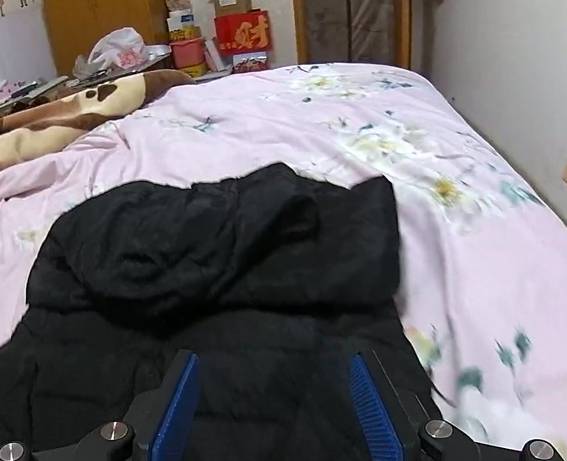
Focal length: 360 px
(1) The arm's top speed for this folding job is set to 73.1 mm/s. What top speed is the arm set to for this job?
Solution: The arm's top speed is set to 73.1 mm/s.
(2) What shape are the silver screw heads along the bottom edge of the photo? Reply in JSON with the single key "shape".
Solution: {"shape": "round"}
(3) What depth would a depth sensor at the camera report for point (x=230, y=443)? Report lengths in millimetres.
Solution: Roughly 241mm
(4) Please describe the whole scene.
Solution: A piece of dark, padded clothing lies on a bed covered with a floral sheet, and a patterned blanket is bunched up at the left. Behind the bed are a cluttered surface with bags and boxes, some wooden furniture and a pale wall. Part of a gripper shows along the bottom edge.
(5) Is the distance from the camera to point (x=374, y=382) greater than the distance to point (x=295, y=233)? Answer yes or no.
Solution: No
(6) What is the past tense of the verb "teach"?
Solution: The past tense of "teach" is "taught".
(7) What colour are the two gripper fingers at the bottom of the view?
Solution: The gripper fingers are blue.
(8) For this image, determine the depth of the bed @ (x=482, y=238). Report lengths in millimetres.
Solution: Roughly 405mm
